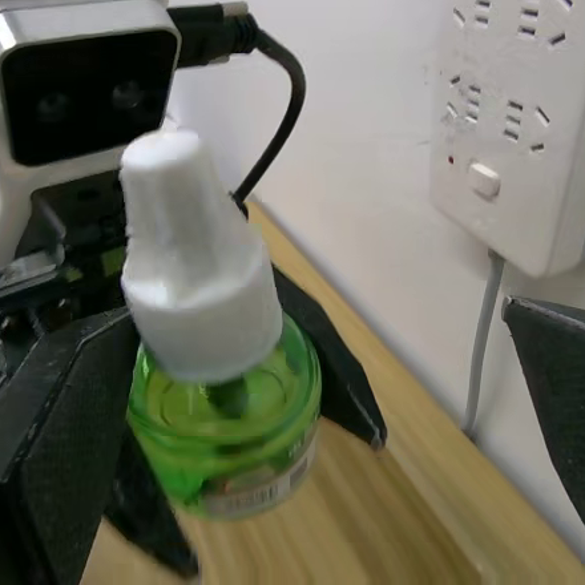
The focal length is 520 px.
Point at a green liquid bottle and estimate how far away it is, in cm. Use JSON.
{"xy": [228, 446], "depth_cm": 10.4}
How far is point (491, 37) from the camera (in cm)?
21.3
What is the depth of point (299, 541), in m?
0.326
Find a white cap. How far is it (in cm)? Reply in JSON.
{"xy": [198, 279], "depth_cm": 8.0}
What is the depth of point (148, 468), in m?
0.111
